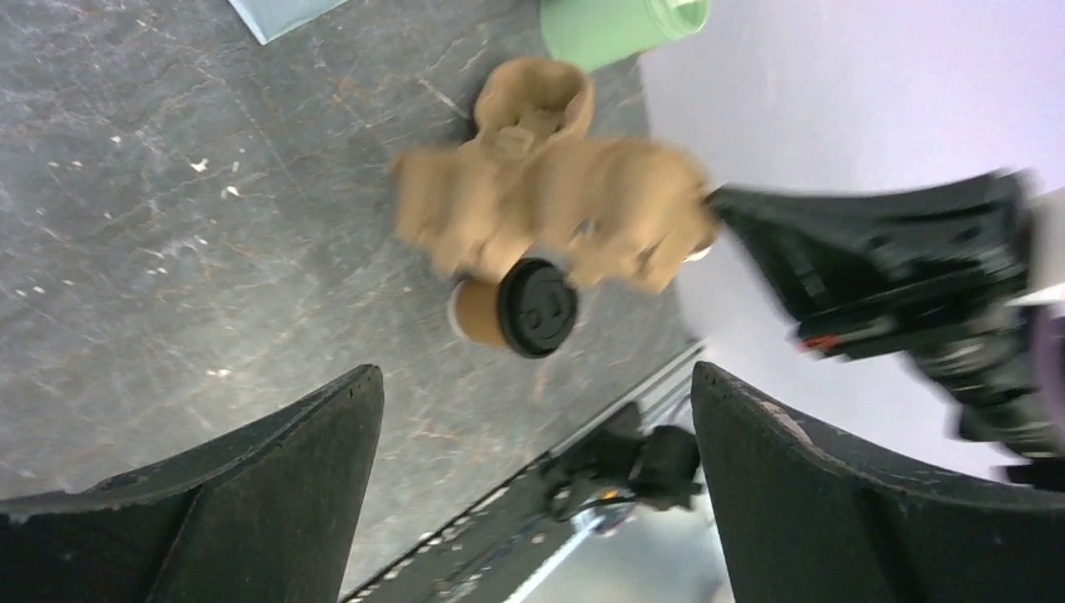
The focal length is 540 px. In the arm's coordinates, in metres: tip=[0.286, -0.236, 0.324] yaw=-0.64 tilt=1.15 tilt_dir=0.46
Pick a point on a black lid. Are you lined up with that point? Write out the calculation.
Black lid: pixel (538, 298)
Spot straight below the gripper: (209, 353)
Gap right in the picture ≈ 0.222 m
Gap up in the picture ≈ 0.043 m
Picture right, in the arm's axes = (cos(yaw), sin(yaw)) = (cos(-0.64), sin(-0.64)) = (0.802, -0.597)
Picture up, in the arm's axes = (-sin(yaw), cos(yaw)) = (0.597, 0.802)
Move = gap right × picture right + gap up × picture up = 0.222 × (0.802, -0.597) + 0.043 × (0.597, 0.802) = (0.204, -0.098) m
Goal = tip + move = (0.286, -0.236) + (0.204, -0.098) = (0.490, -0.334) m
Length of the move = √(0.204² + (-0.098)²) = 0.226 m
Lined up (within 0.02 m)? 0.226 ≥ 0.02, so no
